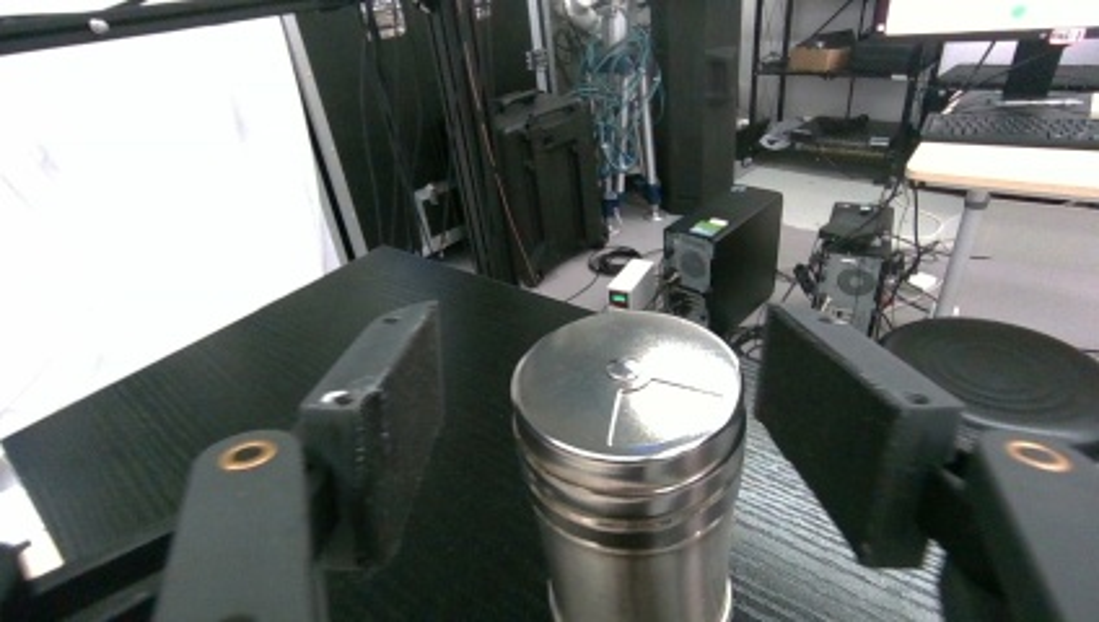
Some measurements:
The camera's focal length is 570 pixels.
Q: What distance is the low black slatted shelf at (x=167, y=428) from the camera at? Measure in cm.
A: About 22.7 centimetres
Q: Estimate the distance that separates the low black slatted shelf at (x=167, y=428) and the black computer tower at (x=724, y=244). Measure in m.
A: About 1.480 metres
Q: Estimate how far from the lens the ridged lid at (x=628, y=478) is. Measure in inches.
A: About 3.4 inches
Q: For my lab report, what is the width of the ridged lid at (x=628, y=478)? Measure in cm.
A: About 3.8 centimetres
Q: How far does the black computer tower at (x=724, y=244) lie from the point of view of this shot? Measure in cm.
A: About 154.5 centimetres
